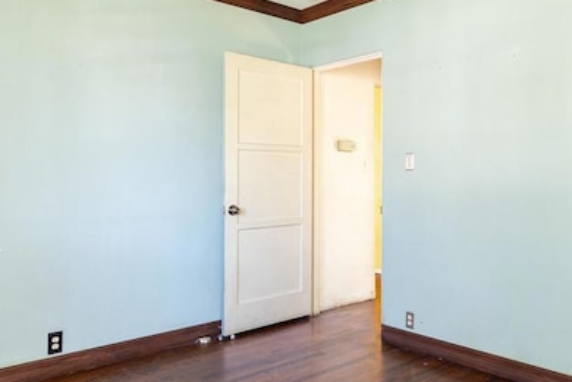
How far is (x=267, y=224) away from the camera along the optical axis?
411 centimetres

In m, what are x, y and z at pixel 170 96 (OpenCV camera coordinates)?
(-0.84, -0.72, 3.79)

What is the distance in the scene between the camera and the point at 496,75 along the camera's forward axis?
2.92 m

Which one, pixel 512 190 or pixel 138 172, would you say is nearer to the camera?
pixel 512 190

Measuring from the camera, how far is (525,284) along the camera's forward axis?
277 centimetres

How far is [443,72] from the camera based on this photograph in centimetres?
325

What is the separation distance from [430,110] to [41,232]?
2689 mm

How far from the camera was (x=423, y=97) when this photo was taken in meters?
3.41

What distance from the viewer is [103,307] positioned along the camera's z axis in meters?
3.52

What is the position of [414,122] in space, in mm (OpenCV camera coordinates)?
(963, -510, 3484)

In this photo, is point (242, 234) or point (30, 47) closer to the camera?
point (30, 47)

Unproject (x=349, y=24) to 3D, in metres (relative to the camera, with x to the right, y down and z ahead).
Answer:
(0.55, -1.41, 4.01)

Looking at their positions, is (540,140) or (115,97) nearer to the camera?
(540,140)

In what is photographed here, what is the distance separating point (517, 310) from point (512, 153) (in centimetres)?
98

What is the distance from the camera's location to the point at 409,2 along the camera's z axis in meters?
3.49

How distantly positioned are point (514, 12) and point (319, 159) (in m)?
2.15

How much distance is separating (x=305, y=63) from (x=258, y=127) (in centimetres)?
87

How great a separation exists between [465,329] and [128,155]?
104 inches

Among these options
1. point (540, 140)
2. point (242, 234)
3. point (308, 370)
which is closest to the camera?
point (540, 140)

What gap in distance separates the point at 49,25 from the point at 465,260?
3.11 m

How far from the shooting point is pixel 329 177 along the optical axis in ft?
15.1

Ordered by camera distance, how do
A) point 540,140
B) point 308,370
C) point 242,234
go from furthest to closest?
point 242,234 → point 308,370 → point 540,140

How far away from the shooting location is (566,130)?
101 inches
